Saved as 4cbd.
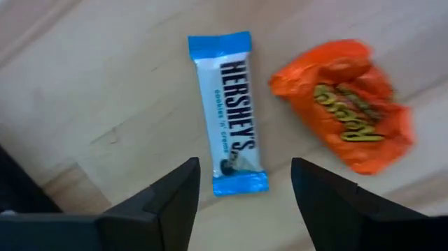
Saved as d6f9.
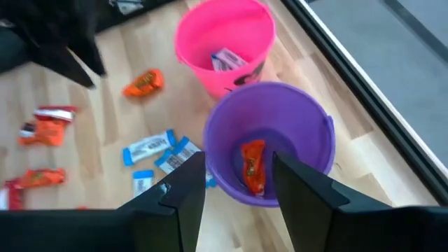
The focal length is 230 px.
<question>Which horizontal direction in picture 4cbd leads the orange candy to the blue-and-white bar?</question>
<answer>Left</answer>
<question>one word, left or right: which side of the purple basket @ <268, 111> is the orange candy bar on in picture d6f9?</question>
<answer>Left</answer>
